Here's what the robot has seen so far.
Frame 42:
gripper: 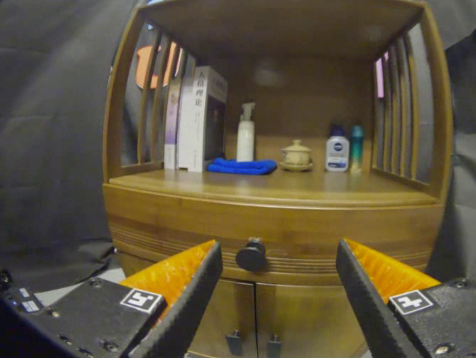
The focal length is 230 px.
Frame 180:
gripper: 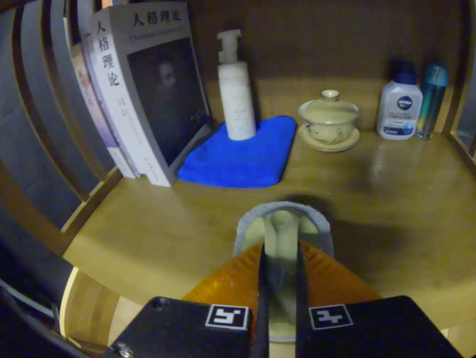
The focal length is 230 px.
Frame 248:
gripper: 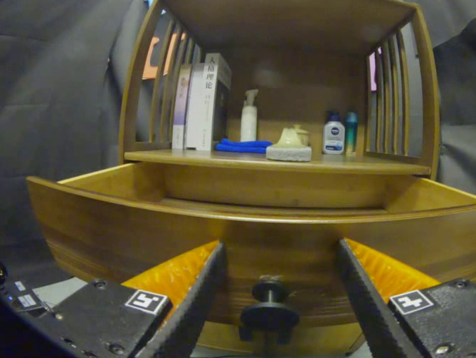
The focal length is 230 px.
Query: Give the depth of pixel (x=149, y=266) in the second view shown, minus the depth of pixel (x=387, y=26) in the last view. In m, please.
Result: -0.115m
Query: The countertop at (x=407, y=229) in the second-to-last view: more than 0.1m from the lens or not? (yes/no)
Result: yes
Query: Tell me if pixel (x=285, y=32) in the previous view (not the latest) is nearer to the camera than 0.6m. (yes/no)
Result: yes
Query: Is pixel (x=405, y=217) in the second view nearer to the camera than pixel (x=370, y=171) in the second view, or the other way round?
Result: pixel (x=405, y=217) in the second view
